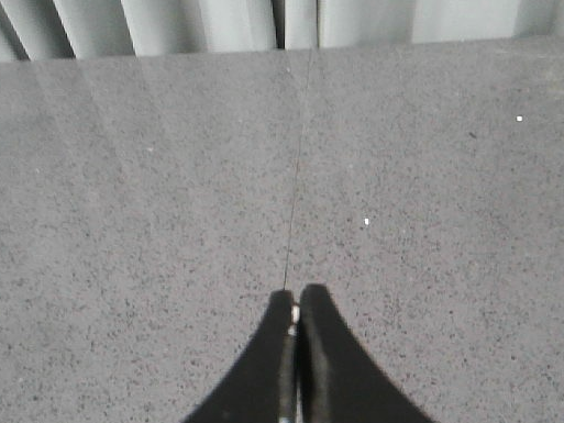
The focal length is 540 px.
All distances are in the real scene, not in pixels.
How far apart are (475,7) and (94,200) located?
0.484m

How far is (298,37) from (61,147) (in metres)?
0.310

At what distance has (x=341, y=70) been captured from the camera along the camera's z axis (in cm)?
63.3

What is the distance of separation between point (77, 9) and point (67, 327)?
0.461 m

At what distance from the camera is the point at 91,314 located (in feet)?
1.369

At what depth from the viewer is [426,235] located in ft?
1.430

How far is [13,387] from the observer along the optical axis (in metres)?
0.382

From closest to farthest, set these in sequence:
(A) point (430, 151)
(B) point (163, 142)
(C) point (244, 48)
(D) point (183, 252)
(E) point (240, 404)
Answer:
1. (E) point (240, 404)
2. (D) point (183, 252)
3. (A) point (430, 151)
4. (B) point (163, 142)
5. (C) point (244, 48)

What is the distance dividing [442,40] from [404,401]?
26.49 inches

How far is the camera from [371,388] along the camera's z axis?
0.076 m

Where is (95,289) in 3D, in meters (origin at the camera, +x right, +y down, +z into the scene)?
(-0.146, 0.061, 0.435)

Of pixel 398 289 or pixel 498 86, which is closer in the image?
pixel 398 289

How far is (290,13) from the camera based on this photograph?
65.2 cm

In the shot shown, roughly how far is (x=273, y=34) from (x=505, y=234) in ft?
1.304

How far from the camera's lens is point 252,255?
1.450 feet

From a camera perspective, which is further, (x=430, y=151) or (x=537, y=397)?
(x=430, y=151)

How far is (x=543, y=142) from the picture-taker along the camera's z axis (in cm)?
50.2

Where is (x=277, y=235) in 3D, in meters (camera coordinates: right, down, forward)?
(-0.004, 0.020, 0.455)

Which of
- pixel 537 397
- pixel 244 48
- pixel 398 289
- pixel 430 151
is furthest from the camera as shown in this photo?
pixel 244 48

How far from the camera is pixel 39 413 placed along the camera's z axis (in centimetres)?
36.6

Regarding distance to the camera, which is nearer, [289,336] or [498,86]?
[289,336]

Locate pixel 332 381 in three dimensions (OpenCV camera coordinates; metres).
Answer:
(0.007, 0.024, 0.078)

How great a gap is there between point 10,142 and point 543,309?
0.545 meters
